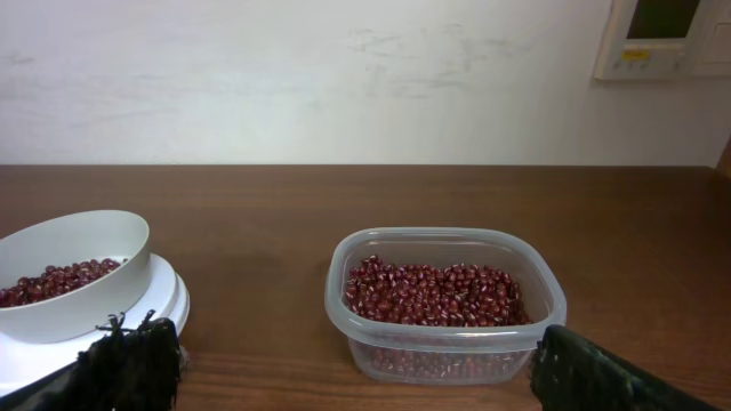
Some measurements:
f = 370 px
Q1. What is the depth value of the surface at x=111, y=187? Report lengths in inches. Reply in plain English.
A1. The surface at x=111, y=187 appears at a camera distance of 22.2 inches.

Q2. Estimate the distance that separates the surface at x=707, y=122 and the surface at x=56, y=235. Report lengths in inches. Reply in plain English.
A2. The surface at x=707, y=122 and the surface at x=56, y=235 sit about 34.3 inches from each other.

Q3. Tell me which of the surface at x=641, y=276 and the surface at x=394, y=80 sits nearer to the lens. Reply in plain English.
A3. The surface at x=641, y=276 and the surface at x=394, y=80 differ in depth, and the closer of them is the surface at x=641, y=276.

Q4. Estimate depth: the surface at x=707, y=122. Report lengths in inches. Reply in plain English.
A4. The surface at x=707, y=122 lies at roughly 23.1 inches from the camera.

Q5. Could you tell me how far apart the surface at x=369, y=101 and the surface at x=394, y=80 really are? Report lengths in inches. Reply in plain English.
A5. The actual distance between the surface at x=369, y=101 and the surface at x=394, y=80 is close to 1.9 inches.

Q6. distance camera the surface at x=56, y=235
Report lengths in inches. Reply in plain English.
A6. Along the camera's viewing axis, the surface at x=56, y=235 is 12.3 inches out.

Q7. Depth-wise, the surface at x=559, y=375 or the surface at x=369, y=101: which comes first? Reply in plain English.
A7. In the comparison between the surface at x=559, y=375 and the surface at x=369, y=101, the closer to the camera is the surface at x=559, y=375.

